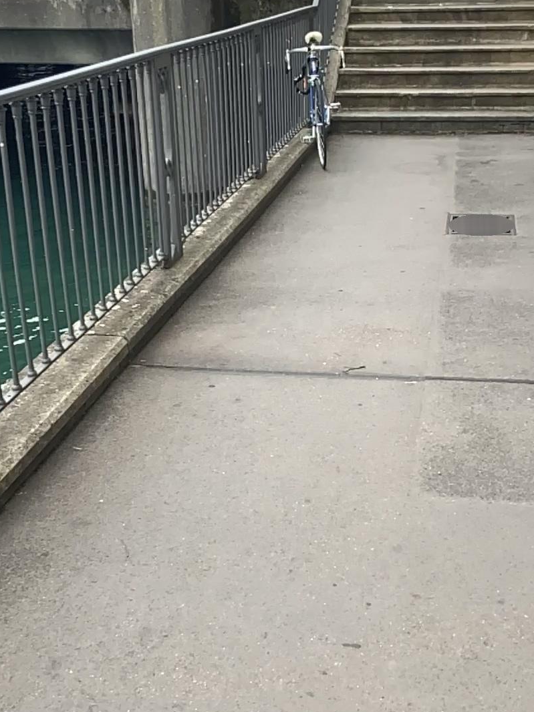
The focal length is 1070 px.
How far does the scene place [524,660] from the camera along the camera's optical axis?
245cm

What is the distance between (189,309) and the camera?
4909mm

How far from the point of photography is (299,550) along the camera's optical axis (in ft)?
9.65

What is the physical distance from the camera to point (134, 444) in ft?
11.9

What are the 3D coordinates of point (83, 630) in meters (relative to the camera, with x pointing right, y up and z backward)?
(-0.45, -0.67, -2.62)

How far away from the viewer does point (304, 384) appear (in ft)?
13.4

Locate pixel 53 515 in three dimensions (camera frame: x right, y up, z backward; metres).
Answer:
(-0.62, -0.47, -3.16)

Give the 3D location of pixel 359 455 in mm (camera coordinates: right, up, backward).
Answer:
(305, -326, -3495)

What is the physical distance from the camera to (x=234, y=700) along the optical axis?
236 cm

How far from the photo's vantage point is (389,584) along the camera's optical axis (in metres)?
2.77

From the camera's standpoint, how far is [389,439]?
3.60 meters

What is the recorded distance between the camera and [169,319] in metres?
4.82
